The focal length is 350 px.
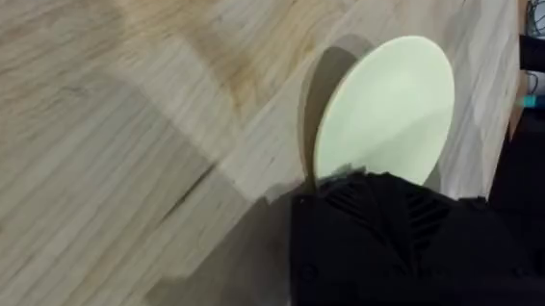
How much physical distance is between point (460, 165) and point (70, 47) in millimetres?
436

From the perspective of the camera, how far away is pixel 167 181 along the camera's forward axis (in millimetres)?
122

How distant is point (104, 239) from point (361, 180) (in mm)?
119

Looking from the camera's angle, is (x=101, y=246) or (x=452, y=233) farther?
(x=452, y=233)

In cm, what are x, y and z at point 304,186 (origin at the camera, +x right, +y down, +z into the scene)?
(1.7, 1.7, 17.9)

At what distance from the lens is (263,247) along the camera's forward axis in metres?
0.162

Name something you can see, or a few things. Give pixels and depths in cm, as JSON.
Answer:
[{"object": "plate", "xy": [392, 99], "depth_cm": 19.2}]

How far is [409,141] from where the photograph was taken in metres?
0.205

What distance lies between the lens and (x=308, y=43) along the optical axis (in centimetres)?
17.6

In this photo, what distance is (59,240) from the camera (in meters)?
0.099

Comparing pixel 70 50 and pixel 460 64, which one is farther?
pixel 460 64

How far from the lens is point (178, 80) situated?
0.403 ft

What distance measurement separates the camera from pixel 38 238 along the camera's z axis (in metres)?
0.095

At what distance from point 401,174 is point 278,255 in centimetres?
9.2

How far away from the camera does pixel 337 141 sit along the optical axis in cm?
18.8

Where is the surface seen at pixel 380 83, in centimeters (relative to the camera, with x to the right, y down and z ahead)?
(5.8, -3.7, 18.6)

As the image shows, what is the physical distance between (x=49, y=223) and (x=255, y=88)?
0.294 ft

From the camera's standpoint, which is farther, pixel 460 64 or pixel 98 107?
pixel 460 64
